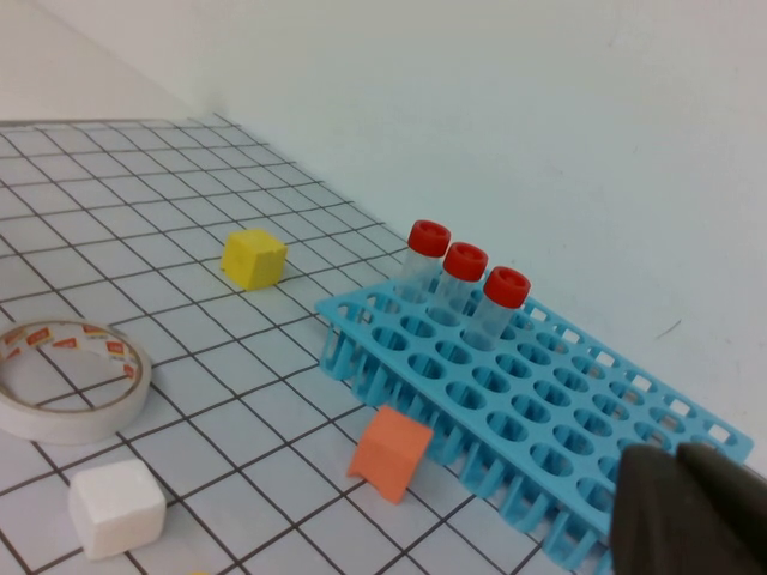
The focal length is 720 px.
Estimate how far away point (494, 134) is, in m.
0.671
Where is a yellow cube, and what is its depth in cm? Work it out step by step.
Position in the image: (254, 254)
Edge pixels: (246, 289), (260, 230)
Size in the image = √((260 - 246)² + (289 - 230)²) = 61 px
Real size ≈ 4.9 cm
Distance from the camera = focal length × real size / size in the image = 720 × 4.9 / 61 = 57.8 cm
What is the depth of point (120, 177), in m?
0.652
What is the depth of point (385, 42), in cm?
71.7
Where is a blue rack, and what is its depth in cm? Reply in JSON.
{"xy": [542, 412], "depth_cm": 47.0}
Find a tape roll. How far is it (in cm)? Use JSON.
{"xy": [25, 419], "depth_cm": 37.2}
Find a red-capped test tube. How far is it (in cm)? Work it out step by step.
Position in the image: (507, 288)
Edge pixels: (480, 348), (514, 271)
Size in the image = √((514 - 480)² + (348 - 271)²) = 84 px
Real size ≈ 5.9 cm
Distance from the camera = focal length × real size / size in the image = 720 × 5.9 / 84 = 50.6 cm
